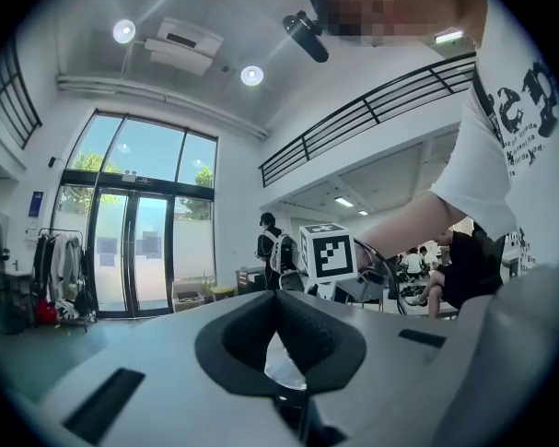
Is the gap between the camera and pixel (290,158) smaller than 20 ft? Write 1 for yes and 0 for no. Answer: 1
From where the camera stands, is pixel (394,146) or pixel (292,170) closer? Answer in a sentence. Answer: Measured from the camera, the closer of pixel (394,146) and pixel (292,170) is pixel (394,146).
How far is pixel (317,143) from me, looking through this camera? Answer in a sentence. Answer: The image puts pixel (317,143) at a depth of 10.4 ft.
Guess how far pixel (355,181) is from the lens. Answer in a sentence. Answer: Relative to the camera, pixel (355,181) sits at a depth of 11.8 ft.
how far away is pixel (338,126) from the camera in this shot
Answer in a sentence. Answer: The camera's distance to pixel (338,126) comes out to 9.1 ft.
